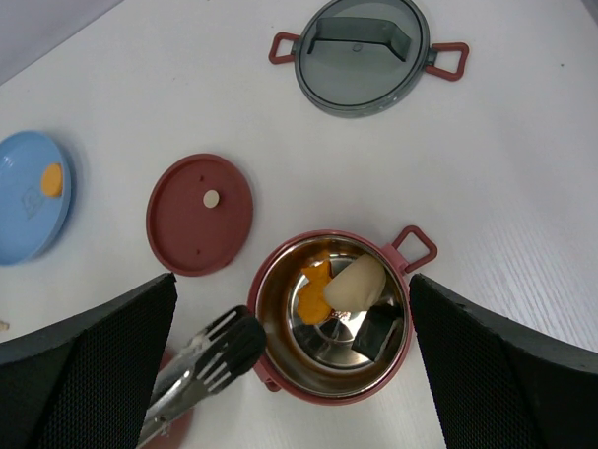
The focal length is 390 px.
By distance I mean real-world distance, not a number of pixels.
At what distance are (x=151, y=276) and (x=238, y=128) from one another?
0.685ft

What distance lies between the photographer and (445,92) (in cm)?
38.1

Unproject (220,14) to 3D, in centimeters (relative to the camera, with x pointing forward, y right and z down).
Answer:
(50.0, -10.3, -27.4)

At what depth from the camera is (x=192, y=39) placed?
0.510m

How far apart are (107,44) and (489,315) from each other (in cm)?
64.4

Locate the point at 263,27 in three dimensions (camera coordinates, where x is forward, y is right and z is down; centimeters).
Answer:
(47.2, -4.4, -24.3)

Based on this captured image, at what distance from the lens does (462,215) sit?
35.8 cm

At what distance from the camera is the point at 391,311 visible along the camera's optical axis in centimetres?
32.8

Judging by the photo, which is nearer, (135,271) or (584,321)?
(584,321)

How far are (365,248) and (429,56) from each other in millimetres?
211

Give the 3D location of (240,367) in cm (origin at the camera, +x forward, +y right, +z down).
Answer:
(24.1, -3.6, 9.0)

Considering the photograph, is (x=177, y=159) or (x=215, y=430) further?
(x=177, y=159)

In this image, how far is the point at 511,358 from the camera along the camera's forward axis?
78 mm

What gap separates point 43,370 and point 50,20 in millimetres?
704

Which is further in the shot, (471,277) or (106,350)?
(471,277)

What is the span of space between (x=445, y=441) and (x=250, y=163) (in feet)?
1.225

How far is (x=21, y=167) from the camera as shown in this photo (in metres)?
0.578

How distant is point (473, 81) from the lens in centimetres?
37.3

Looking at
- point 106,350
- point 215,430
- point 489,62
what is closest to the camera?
point 106,350

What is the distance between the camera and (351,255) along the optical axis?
1.200 ft

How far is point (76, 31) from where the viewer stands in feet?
1.982

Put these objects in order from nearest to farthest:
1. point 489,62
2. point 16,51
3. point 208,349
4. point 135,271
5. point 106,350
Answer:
1. point 106,350
2. point 208,349
3. point 489,62
4. point 135,271
5. point 16,51
